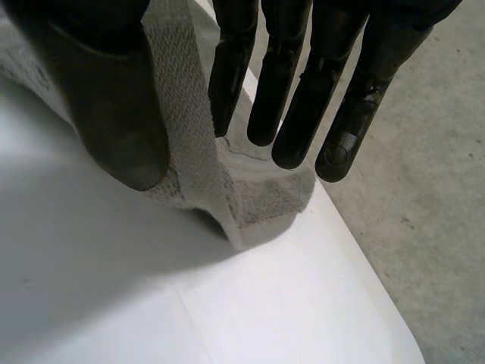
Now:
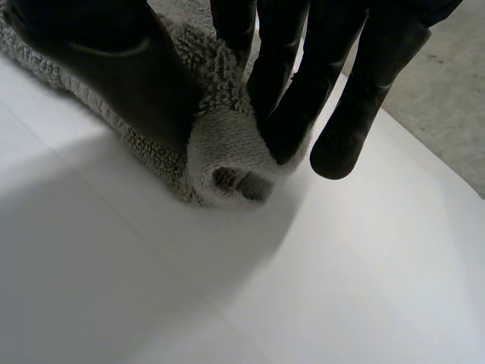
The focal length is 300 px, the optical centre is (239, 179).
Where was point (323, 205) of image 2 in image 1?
[307, 338]
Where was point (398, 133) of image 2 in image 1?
[367, 273]
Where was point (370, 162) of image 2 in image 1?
[343, 302]
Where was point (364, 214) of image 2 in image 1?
[332, 352]
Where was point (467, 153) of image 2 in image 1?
[418, 309]
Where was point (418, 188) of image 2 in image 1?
[373, 334]
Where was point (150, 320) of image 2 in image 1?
out of view
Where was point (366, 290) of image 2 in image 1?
out of view
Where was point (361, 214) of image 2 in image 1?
[330, 352]
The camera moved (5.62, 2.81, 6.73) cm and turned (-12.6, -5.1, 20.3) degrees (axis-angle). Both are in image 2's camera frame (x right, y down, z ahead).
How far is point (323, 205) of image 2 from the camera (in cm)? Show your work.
Same point in image 1: (307, 338)
Lens distortion: small
Corrected for the turn = (307, 338) rotated by (12.6, 5.1, -20.3) degrees = (367, 231)
Disparity in x = 367 - 323 = 44 px
Pixels from centre = 367 - 239 = 128 px
Depth = (focal length * move right - pixels from centre * move ahead) / disparity = (300 * 5.62 - 128 * 6.73) / 44 = (1686 - 861.44) / 44 = 824.56 / 44 = 18.7 cm
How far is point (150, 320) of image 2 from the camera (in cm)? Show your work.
Same point in image 1: out of view, so can't triangulate
Depth by eye ≈ 9.3 cm
